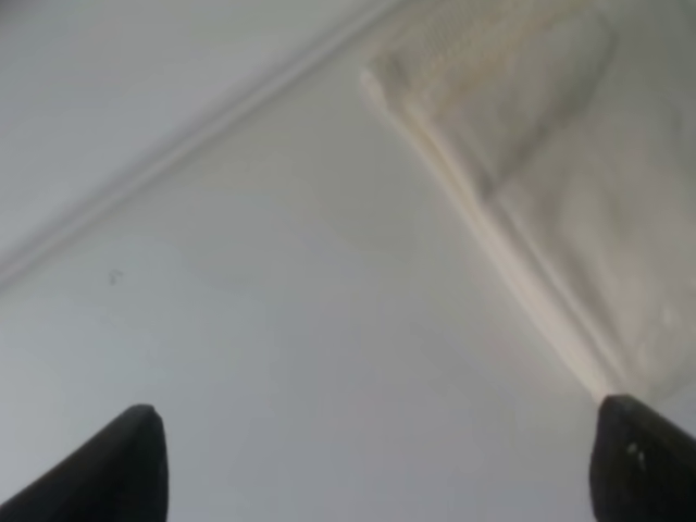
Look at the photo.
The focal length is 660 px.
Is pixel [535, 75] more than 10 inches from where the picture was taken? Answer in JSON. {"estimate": false}
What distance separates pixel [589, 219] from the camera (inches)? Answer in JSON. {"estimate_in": 8.0}
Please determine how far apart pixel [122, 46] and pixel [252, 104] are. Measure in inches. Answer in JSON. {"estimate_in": 1.5}
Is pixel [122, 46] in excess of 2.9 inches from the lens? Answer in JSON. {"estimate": true}
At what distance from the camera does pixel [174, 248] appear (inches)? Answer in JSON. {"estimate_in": 7.6}
